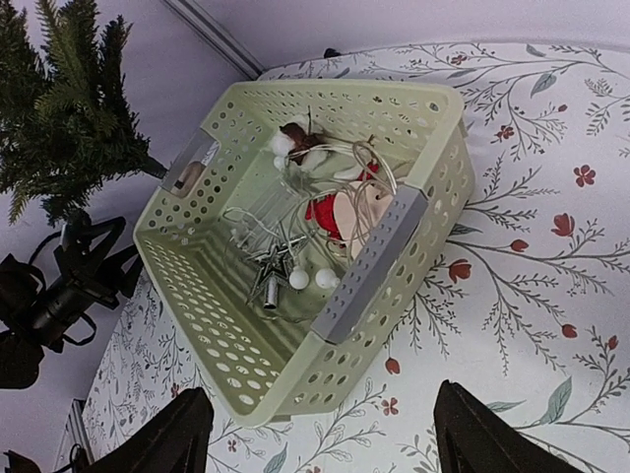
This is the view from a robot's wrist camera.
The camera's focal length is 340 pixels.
**Question:** If the tree stays put, which way does the basket at pixel [277, 357] go to reach it, right or left?
[A] left
[B] right
**Answer:** [A] left

**Question:** Is the tree to the right of the small white bulb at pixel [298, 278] or to the left of it, in the image?
[A] left
[B] right
**Answer:** [A] left

**Question:** To reach the tree, which vertical direction in the picture must the basket at pixel [277, 357] travel?
[A] down
[B] up
**Answer:** [B] up

**Question:** In image coordinates, must the small white bulb move up or down to reach the basket at pixel [277, 357]?
[A] down
[B] up
**Answer:** [A] down

